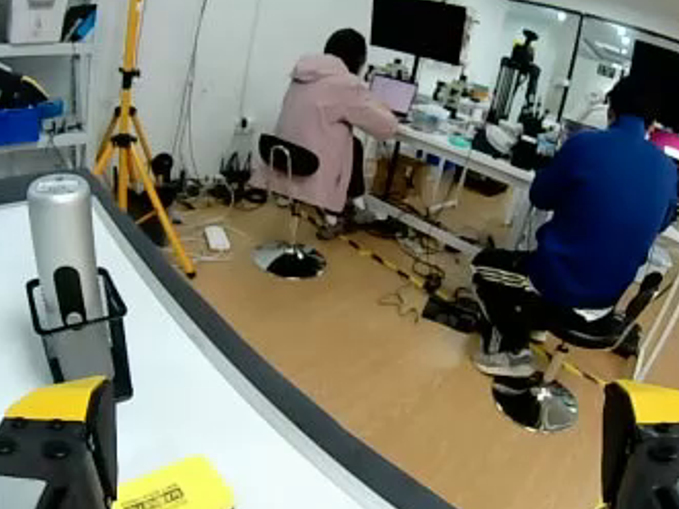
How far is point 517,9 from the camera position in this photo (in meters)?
4.846

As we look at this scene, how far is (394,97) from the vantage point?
2163 millimetres

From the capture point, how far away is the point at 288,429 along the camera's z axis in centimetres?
35.8

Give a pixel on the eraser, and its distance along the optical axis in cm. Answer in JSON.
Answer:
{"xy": [175, 501], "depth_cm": 24.8}

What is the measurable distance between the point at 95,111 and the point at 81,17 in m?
0.471

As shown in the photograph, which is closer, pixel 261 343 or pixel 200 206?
pixel 261 343

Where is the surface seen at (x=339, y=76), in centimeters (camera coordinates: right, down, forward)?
(-0.4, -76.3, 175.8)

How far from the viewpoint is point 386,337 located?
179.4 cm

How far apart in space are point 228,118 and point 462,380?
224.6 centimetres

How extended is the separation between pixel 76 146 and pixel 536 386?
240.1cm

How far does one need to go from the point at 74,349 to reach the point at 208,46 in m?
2.649

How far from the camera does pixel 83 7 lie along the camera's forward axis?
1495 mm

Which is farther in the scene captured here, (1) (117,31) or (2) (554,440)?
(1) (117,31)

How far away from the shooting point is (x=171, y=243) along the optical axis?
6.130 feet

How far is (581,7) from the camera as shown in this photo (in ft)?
14.208

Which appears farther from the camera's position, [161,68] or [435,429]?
[161,68]

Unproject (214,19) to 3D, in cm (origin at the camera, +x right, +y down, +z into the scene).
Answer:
(-82.3, -147.2, 238.5)

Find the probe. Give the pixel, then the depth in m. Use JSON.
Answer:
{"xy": [64, 255], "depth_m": 0.271}

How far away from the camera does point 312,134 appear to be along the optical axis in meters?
1.807
